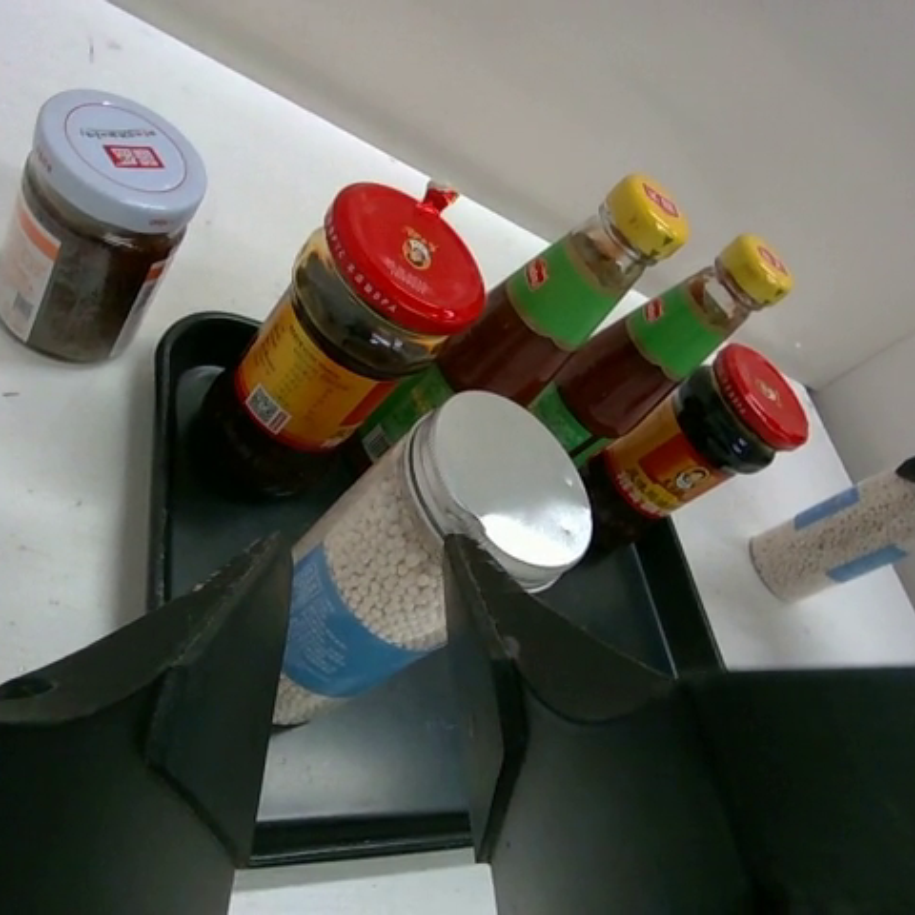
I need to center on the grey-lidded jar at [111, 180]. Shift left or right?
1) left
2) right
1)
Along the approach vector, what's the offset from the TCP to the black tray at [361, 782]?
10 millimeters
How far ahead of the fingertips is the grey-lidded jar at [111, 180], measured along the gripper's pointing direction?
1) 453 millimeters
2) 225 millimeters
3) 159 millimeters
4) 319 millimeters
3)
